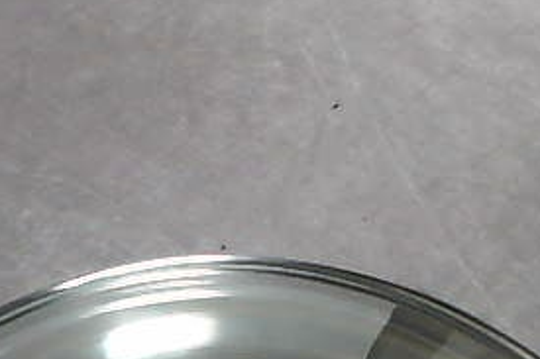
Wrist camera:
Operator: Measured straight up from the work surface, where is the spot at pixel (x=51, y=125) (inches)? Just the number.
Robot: 0.0
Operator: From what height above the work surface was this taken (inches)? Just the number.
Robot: 11.3
